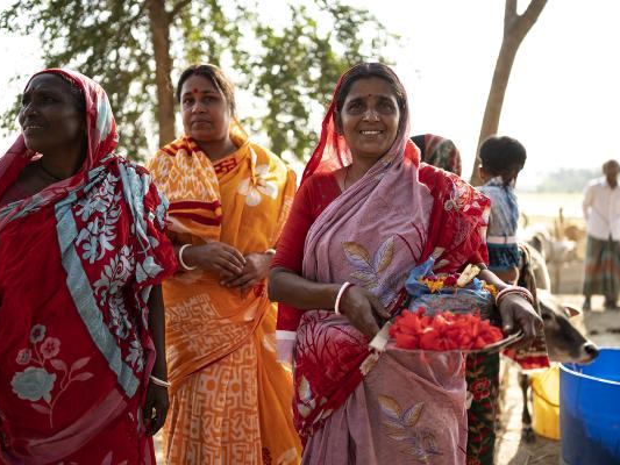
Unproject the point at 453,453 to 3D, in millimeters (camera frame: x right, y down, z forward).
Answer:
(483, 748, 2172)

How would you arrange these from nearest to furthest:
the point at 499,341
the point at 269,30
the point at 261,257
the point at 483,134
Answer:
the point at 499,341 < the point at 261,257 < the point at 483,134 < the point at 269,30

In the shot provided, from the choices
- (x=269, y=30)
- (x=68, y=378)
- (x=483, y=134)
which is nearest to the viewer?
(x=68, y=378)

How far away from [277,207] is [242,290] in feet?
1.57

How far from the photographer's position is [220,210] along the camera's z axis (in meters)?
3.14

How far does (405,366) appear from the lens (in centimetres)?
216

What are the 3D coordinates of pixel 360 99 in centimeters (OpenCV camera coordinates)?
(18, -47, 228)

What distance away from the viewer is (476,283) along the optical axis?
2.07 m

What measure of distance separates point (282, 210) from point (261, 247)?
0.23 m

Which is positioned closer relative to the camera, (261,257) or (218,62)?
(261,257)

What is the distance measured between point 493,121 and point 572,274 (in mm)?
8203

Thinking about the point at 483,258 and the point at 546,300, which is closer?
the point at 483,258

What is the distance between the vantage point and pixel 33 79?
2344 millimetres

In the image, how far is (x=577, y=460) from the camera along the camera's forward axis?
12.7ft

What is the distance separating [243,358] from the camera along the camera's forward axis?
323 centimetres

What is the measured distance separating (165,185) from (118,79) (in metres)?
3.70

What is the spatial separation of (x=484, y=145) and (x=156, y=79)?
11.2 ft

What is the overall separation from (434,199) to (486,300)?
16.2 inches

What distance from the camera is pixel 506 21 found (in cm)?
474

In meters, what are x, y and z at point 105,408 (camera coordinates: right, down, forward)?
(-0.73, 0.63, 2.31)

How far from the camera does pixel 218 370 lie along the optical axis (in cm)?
318

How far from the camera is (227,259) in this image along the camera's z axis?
303cm

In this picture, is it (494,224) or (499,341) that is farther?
(494,224)
